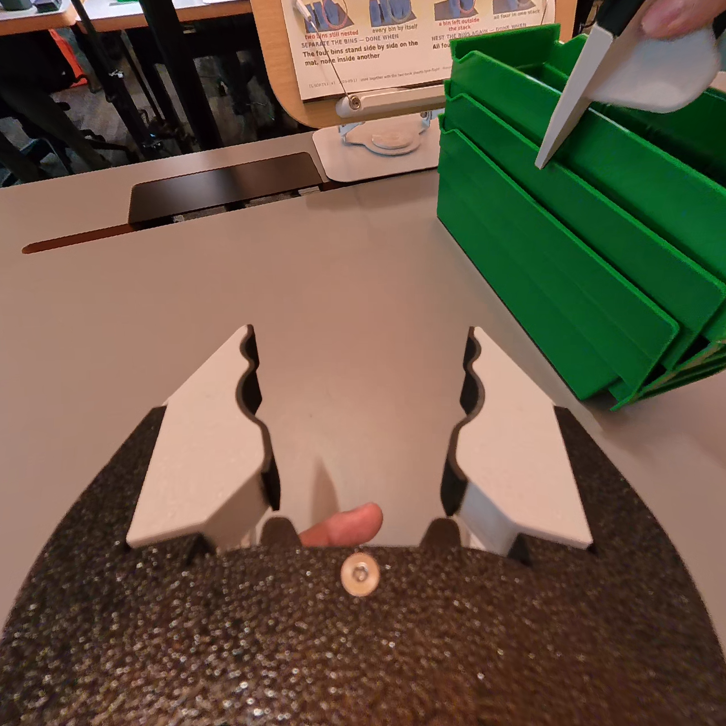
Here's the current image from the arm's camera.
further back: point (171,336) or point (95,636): point (171,336)
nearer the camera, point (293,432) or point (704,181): point (704,181)
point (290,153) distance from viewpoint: 47.7 centimetres
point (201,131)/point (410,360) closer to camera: point (410,360)
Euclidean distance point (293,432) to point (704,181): 26.6 centimetres
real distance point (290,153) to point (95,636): 56.6 centimetres
